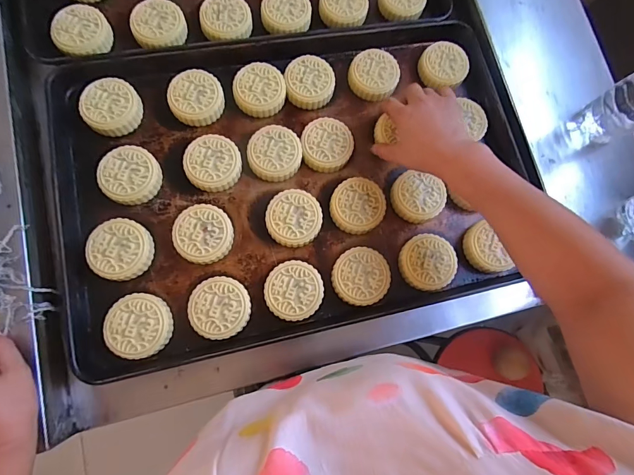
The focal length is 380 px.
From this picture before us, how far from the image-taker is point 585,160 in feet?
1.704

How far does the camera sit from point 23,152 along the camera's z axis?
46.6 cm

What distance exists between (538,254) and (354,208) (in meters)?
0.215

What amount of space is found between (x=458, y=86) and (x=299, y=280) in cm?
38.3

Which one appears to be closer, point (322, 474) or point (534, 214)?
point (322, 474)

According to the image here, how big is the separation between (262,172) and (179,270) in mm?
162

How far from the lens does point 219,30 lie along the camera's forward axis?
0.527m

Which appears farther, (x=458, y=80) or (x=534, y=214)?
(x=458, y=80)

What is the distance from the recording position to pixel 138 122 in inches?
19.87

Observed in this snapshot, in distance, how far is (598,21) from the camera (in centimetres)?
107.4

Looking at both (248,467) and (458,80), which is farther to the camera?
(458,80)

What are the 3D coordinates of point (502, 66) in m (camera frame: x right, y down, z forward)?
(0.271, -0.250, 0.547)

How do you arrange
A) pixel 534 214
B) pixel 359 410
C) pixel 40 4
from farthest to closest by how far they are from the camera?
pixel 40 4
pixel 534 214
pixel 359 410

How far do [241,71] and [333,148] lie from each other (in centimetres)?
16.4

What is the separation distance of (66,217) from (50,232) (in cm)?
4.4

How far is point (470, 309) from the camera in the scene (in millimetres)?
524

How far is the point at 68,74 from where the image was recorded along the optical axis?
1.604 ft

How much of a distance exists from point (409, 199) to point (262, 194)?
195mm

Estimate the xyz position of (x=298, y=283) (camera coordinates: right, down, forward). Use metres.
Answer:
(-0.022, 0.055, 0.456)

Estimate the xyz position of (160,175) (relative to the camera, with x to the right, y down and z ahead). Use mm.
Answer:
(-200, -79, 489)

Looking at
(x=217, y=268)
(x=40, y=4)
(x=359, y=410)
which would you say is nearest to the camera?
(x=359, y=410)

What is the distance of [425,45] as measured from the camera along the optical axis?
0.567 metres

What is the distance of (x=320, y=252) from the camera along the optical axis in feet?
1.619
